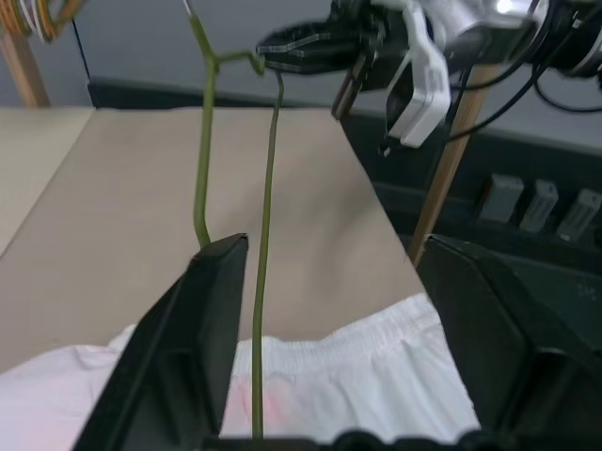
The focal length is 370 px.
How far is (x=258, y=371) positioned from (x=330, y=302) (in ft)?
0.346

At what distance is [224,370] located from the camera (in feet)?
0.249

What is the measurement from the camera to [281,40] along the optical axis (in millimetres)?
251

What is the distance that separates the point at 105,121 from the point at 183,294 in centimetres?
59.6

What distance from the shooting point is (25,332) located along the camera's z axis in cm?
27.7

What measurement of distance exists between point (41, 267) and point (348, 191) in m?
0.331

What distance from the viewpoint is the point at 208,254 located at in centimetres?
8.3

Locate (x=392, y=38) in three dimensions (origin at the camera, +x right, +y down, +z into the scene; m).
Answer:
(0.065, -0.129, 0.248)

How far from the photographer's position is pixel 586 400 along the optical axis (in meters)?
0.060

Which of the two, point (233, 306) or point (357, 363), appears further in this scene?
point (357, 363)

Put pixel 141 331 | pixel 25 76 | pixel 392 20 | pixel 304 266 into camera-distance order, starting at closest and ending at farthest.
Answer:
pixel 141 331 < pixel 392 20 < pixel 304 266 < pixel 25 76

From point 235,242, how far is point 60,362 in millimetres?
202

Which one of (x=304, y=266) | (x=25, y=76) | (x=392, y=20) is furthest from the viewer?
(x=25, y=76)

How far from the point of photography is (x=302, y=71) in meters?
0.257

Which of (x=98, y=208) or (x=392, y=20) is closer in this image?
(x=392, y=20)

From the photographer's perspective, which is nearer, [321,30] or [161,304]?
[161,304]

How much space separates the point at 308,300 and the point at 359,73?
186mm

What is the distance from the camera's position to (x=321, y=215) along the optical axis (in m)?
0.418

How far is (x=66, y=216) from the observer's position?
38.7 cm

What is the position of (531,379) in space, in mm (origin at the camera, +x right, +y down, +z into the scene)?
(42, 27, 65)

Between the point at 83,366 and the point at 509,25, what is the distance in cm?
37.0

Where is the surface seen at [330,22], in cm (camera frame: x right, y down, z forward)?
(2.5, -14.9, 26.5)

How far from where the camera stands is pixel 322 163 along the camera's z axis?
1.668 ft
